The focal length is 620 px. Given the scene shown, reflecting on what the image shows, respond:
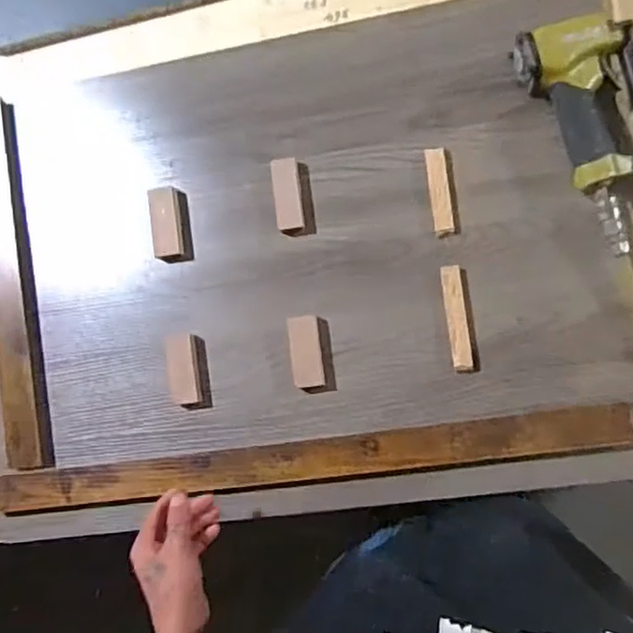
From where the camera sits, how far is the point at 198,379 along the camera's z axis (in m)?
0.727

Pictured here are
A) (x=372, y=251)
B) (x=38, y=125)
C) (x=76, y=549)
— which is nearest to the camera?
(x=372, y=251)

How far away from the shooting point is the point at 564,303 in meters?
0.648

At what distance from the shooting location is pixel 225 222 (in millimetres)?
739

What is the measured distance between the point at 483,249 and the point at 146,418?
0.437m

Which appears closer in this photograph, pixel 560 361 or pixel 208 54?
pixel 560 361

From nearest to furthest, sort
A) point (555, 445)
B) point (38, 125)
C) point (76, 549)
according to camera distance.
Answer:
point (555, 445) → point (38, 125) → point (76, 549)

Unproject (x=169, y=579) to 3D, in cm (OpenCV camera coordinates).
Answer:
(-13.0, 23.4, 54.1)

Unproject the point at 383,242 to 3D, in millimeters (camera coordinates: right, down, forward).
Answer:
(77, -83, 712)

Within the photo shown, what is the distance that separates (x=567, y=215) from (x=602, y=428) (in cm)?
23.1

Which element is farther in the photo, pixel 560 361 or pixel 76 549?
pixel 76 549

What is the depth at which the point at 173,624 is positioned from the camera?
0.522m

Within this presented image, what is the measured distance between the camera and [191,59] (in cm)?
78.3

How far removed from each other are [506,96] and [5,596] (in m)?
1.824

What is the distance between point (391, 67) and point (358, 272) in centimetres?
23.6

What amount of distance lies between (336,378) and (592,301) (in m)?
0.288

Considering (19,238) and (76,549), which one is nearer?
(19,238)

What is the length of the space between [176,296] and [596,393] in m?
0.480

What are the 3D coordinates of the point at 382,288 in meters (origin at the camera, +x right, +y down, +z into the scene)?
(0.076, -0.031, 0.706)

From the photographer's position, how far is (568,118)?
663mm

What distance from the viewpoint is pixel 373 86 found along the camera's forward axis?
0.735 meters

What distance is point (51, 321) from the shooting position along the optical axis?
2.567ft

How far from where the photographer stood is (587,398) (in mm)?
635
